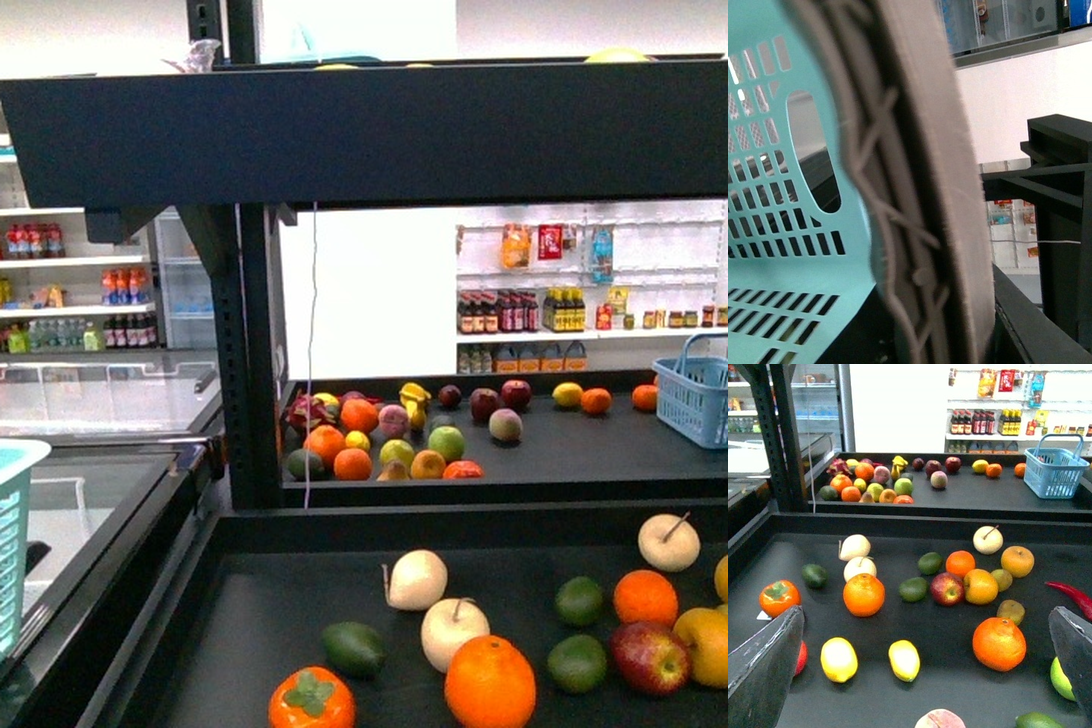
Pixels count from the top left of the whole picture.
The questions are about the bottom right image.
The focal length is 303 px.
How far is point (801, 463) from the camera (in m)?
1.021
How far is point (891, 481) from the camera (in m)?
1.533
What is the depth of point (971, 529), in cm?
98.5
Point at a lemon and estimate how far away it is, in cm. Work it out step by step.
Location: (904, 659)
Opposite edges: (898, 640), (911, 681)
Apparent size = √((911 - 898)² + (681 - 640)²) = 43 px
Real size ≈ 8.0 cm
Distance = focal length × real size / apparent size = 303 × 8.0 / 43 = 56.4 cm
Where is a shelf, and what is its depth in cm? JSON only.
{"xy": [740, 568], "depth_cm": 86.0}
